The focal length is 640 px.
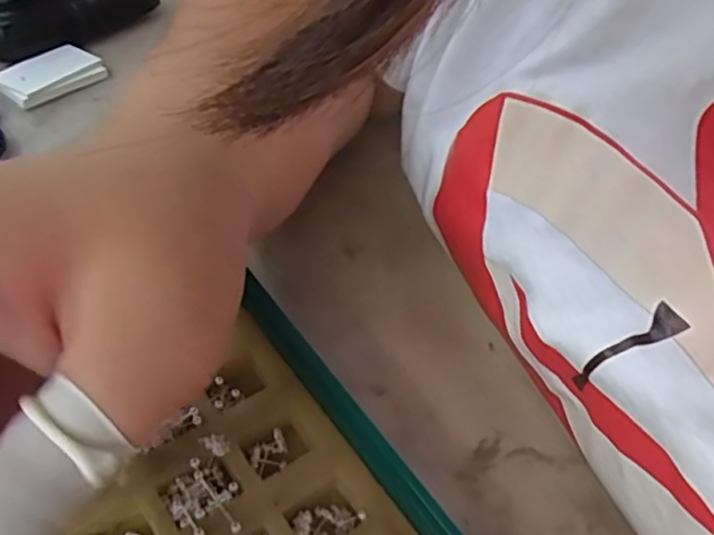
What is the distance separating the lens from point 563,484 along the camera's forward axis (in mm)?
213

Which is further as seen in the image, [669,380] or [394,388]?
[394,388]

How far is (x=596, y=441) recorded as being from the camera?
19.3 cm

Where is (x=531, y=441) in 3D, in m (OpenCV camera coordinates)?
(0.060, 0.060, 0.222)

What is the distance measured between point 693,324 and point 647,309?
1.2 cm

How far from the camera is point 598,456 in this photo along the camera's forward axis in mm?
195

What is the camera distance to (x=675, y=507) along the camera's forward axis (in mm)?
167

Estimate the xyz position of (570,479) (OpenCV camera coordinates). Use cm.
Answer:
(7.0, 7.0, 21.5)

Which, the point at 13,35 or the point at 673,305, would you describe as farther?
the point at 13,35

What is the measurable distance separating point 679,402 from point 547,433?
7.6 cm

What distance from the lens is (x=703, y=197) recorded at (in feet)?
0.539

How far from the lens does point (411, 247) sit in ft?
0.832

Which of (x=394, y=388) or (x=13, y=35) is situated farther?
(x=13, y=35)

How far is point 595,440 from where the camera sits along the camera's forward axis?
7.61 inches

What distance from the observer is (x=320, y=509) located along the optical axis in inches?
7.20

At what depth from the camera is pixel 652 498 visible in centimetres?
17.4

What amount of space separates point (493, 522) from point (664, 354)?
0.255 feet

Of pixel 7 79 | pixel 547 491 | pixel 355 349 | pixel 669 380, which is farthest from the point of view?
pixel 7 79

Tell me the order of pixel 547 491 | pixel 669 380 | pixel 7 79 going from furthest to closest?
pixel 7 79 > pixel 547 491 > pixel 669 380

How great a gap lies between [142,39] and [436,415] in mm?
299

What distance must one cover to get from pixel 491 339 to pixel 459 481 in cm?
6.0

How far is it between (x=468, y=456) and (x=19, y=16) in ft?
1.045

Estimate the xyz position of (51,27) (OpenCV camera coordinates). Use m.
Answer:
(-0.169, -0.133, 0.344)
